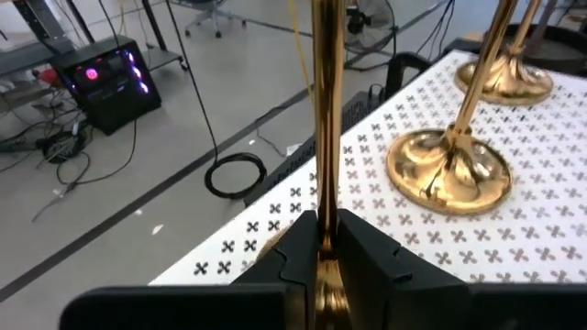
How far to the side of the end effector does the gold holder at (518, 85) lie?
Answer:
15.2 cm right to line up with the gold holder at (518, 85).
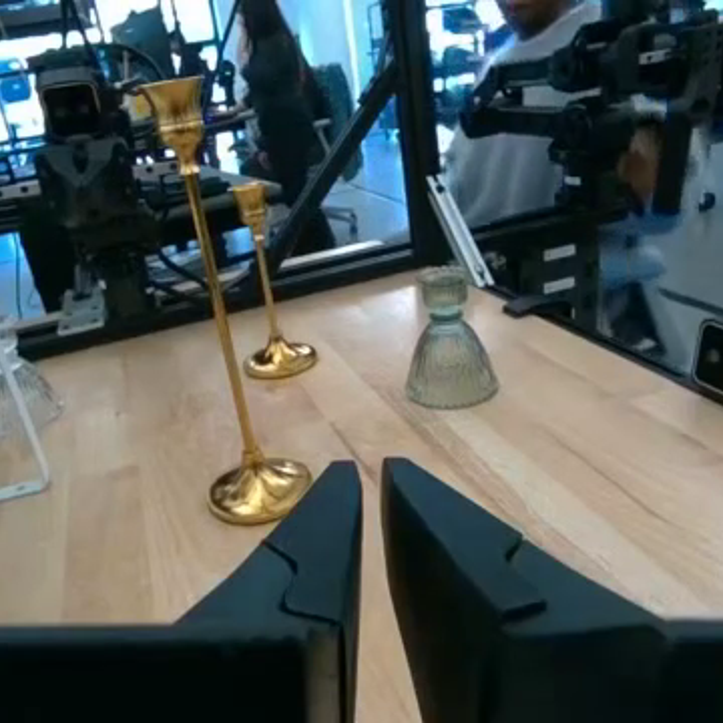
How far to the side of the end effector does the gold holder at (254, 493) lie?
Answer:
4.1 cm left to line up with the gold holder at (254, 493).
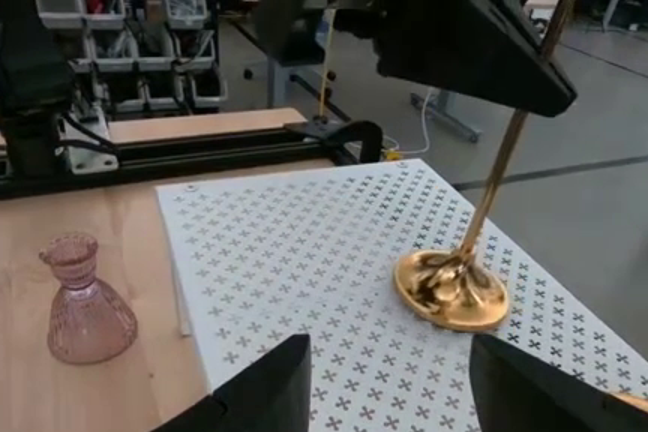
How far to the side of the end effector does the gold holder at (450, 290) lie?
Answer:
4.9 cm right to line up with the gold holder at (450, 290).
